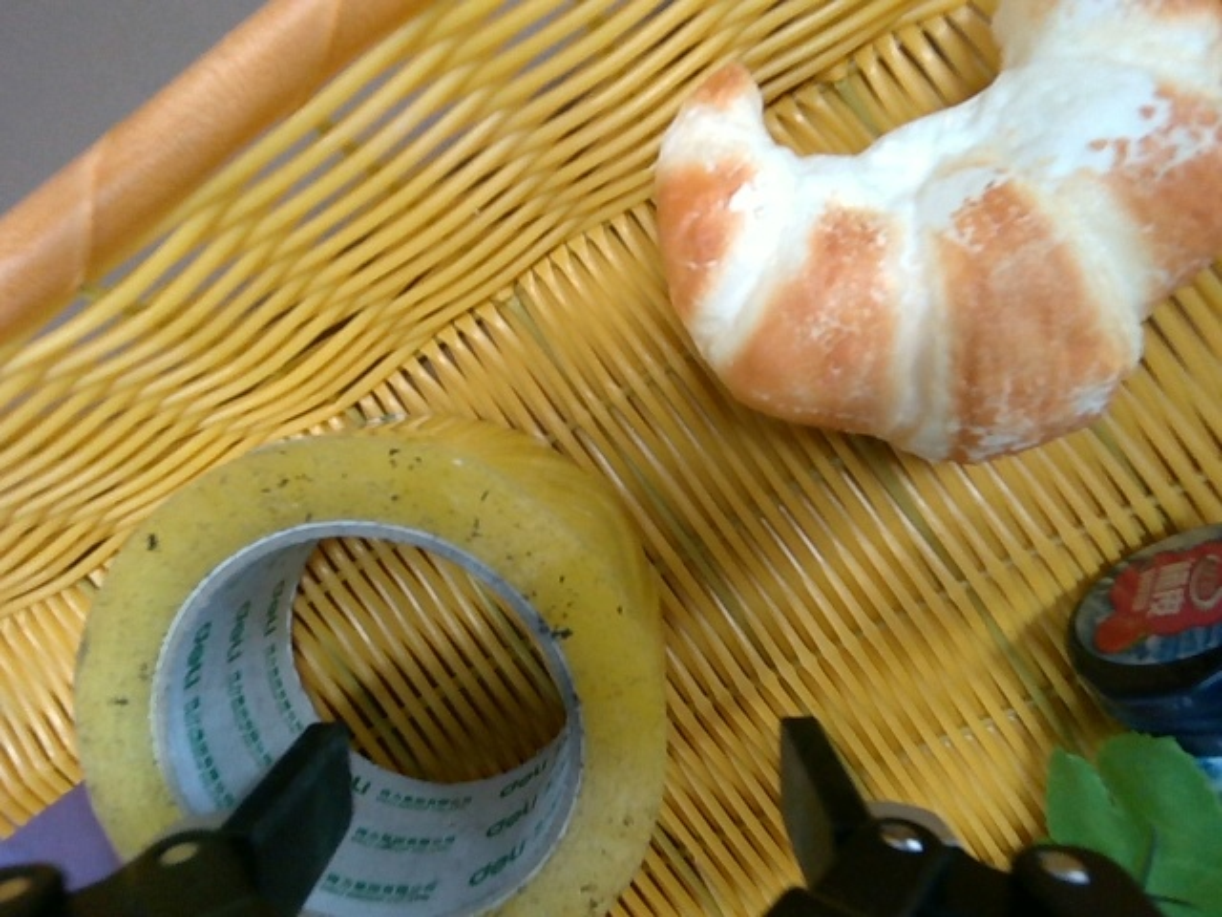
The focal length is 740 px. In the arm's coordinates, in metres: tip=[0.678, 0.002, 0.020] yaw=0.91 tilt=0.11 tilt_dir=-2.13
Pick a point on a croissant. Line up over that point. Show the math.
Croissant: at (940, 295)
Where the gripper would land: (566, 730)
Gap right in the image: about 0.068 m
Gap up in the image: about 0.091 m
Image right, in the arm's axes = (cos(yaw), sin(yaw)) = (cos(0.91), sin(0.91)) = (0.614, 0.790)
Image up, in the arm's axes = (-sin(yaw), cos(yaw)) = (-0.790, 0.614)
Move = gap right * image right + gap up * image up = 0.068 * (0.614, 0.790) + 0.091 * (-0.790, 0.614) = (-0.030, 0.110) m
Target = tip + move = (0.678, 0.002) + (-0.030, 0.110) = (0.648, 0.112) m
Distance to move = sqrt((-0.030)^2 + 0.110^2) = 0.114 m
Lined up to begin with (within 0.02 m)? 0.114 >= 0.02, so no
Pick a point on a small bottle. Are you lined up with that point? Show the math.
Small bottle: at (1148, 621)
Where the gripper would land: (566, 730)
Gap right in the image: about 0.117 m
Gap up in the image: about 0.029 m
Image right, in the arm's axes = (cos(yaw), sin(yaw)) = (cos(0.91), sin(0.91)) = (0.614, 0.790)
Image up, in the arm's axes = (-sin(yaw), cos(yaw)) = (-0.790, 0.614)
Move = gap right * image right + gap up * image up = 0.117 * (0.614, 0.790) + 0.029 * (-0.790, 0.614) = (0.049, 0.110) m
Target = tip + move = (0.678, 0.002) + (0.049, 0.110) = (0.727, 0.112) m
Distance to move = sqrt(0.049^2 + 0.110^2) = 0.120 m
Lined up (within 0.02 m)? 0.120 >= 0.02, so no
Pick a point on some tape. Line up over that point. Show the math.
Tape: at (193, 698)
Where the gripper would land: (566, 730)
Gap right in the image: about -0.070 m
Gap up in the image: about 0.017 m
Image right, in the arm's axes = (cos(yaw), sin(yaw)) = (cos(0.91), sin(0.91)) = (0.614, 0.790)
Image up, in the arm's axes = (-sin(yaw), cos(yaw)) = (-0.790, 0.614)
Move = gap right * image right + gap up * image up = -0.070 * (0.614, 0.790) + 0.017 * (-0.790, 0.614) = (-0.056, -0.045) m
Target = tip + move = (0.678, 0.002) + (-0.056, -0.045) = (0.622, -0.043) m
Distance to move = sqrt((-0.056)^2 + (-0.045)^2) = 0.072 m
Lined up to begin with (within 0.02 m)? 0.072 >= 0.02, so no
